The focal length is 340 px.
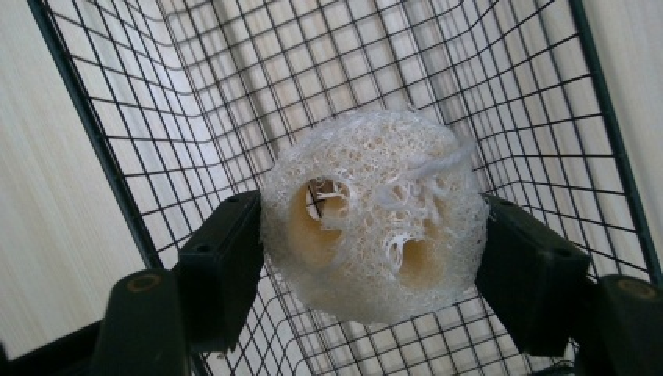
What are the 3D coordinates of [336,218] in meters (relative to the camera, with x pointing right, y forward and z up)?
(0.001, 0.077, -0.007)

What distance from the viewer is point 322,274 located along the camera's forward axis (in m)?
0.080

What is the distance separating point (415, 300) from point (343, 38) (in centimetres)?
13.9

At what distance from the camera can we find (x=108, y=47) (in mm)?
178

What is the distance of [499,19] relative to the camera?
6.59 inches

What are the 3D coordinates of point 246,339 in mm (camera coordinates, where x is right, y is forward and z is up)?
(-48, 194, -87)

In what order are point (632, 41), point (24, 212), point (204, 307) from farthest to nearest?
point (24, 212)
point (632, 41)
point (204, 307)

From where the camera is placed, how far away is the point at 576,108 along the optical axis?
171 millimetres

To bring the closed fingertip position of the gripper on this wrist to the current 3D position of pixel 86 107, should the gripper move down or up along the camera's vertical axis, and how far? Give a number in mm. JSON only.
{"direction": "up", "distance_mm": 31}

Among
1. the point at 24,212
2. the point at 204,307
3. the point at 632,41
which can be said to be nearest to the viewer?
the point at 204,307

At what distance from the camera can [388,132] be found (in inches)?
2.78

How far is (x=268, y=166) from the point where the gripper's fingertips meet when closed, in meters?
0.083

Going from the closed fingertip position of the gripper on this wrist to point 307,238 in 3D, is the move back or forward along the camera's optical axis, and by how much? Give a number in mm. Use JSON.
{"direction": "back", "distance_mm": 30}

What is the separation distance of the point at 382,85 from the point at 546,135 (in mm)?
88

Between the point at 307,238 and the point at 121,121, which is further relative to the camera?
the point at 121,121

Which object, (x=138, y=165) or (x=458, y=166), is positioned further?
(x=138, y=165)

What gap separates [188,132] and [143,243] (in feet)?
0.301

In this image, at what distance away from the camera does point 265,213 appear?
0.277 feet

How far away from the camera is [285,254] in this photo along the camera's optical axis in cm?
8.3

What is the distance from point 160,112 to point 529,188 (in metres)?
0.192

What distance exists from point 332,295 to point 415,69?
0.432 ft

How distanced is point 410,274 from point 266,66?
0.137 meters

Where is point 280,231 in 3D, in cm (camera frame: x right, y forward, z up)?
(-1.2, 8.2, -1.0)

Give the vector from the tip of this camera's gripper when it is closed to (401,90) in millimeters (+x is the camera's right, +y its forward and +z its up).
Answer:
(27, 62, 56)

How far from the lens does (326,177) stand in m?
0.075

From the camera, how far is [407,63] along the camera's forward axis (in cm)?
17.2

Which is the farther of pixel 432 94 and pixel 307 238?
pixel 432 94
